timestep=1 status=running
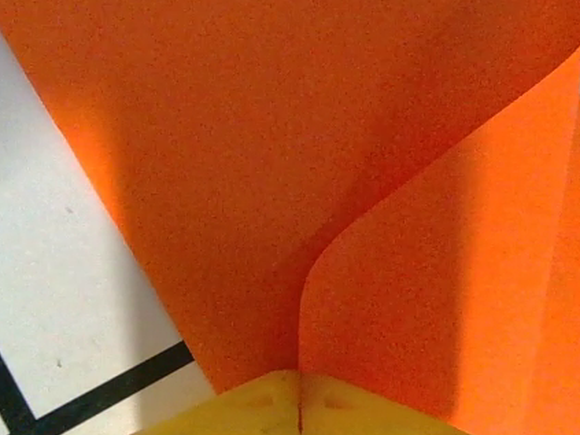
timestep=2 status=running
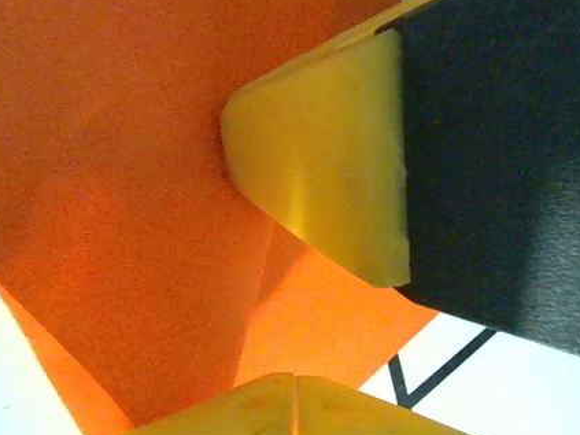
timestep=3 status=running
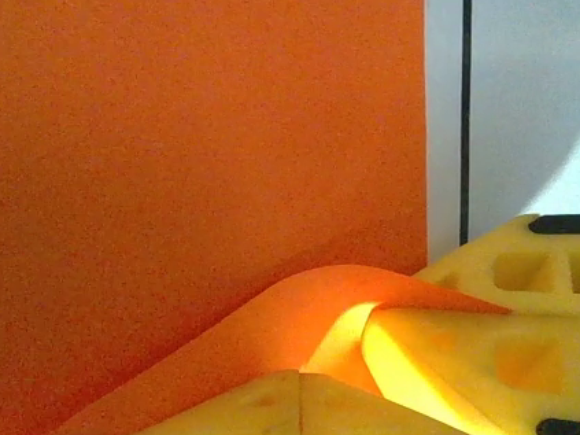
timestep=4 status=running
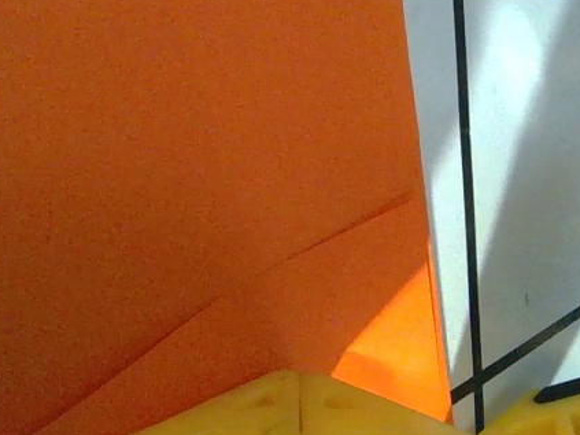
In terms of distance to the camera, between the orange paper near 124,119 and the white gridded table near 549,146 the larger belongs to the white gridded table.
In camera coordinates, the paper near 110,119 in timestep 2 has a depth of 8.3 centimeters.
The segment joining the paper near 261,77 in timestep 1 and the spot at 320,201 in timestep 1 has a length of 2.4 centimeters.
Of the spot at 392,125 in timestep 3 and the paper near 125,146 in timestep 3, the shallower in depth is the paper near 125,146 in timestep 3.
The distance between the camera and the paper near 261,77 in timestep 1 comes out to 9.2 centimeters.
